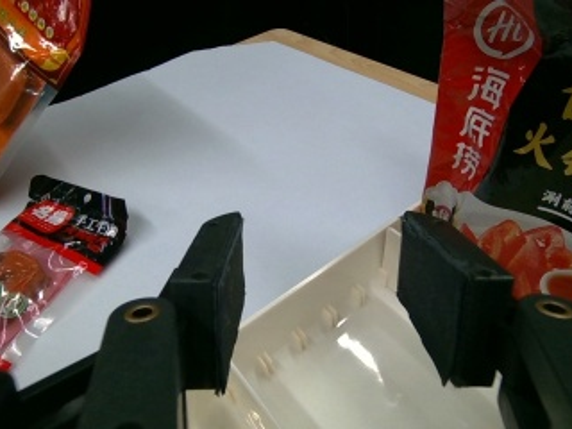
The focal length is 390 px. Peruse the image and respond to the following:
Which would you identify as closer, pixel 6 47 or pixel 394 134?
pixel 6 47

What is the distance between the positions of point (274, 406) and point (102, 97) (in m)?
0.460

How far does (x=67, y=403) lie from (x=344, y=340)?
20.4 centimetres

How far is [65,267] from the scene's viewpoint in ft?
0.983

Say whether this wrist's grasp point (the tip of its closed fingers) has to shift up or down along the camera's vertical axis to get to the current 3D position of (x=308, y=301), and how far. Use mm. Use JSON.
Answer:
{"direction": "down", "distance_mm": 44}

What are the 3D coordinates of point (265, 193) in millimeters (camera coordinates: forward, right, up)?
(356, -18, 19)

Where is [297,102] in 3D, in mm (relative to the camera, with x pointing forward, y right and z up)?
(469, 14, 135)

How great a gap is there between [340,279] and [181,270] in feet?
0.573

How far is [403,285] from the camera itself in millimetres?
98

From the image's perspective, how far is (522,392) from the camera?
6.5 centimetres

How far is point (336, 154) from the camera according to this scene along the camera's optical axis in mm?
390

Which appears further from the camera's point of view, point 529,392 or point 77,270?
point 77,270

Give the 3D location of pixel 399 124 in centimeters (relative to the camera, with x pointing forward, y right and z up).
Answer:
(42.0, 12.3, 9.8)

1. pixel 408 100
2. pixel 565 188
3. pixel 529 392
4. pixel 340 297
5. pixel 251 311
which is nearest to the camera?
pixel 529 392

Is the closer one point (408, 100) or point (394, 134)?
point (394, 134)

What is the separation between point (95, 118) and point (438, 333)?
49.7 centimetres

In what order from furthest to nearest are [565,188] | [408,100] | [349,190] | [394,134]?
[408,100] → [394,134] → [349,190] → [565,188]

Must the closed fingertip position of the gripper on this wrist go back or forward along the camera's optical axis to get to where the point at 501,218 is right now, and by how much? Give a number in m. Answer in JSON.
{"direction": "forward", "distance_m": 0.078}

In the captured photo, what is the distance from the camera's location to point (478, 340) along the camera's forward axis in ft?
0.238

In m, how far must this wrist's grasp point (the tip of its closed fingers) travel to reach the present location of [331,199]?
0.236

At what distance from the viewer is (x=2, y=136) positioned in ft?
1.096

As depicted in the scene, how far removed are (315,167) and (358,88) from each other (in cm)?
16.3

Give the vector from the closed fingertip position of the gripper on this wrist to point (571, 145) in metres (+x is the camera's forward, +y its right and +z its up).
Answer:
(0.041, 0.105, 0.034)

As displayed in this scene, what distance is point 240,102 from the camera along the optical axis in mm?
480

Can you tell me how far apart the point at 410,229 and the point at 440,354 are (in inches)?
1.16

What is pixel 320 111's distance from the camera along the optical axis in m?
0.450

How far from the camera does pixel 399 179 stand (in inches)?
14.03
